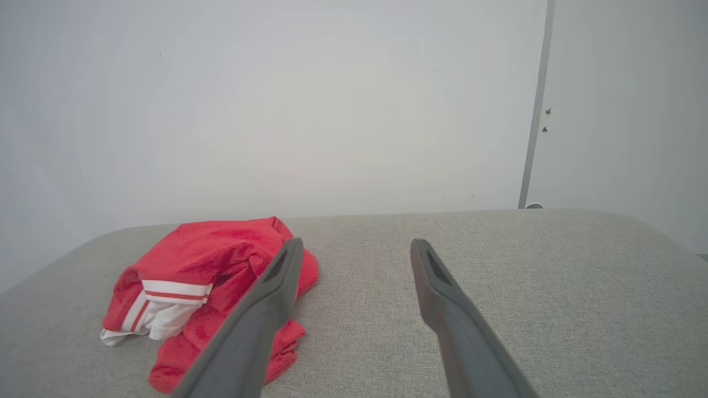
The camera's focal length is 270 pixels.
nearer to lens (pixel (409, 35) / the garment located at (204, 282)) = The garment located at (204, 282).
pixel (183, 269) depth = 24.1cm.
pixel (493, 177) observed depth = 59.9cm.
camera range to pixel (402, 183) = 63.5cm.
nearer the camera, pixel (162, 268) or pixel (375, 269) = Pixel (162, 268).
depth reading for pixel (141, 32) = 58.4cm.
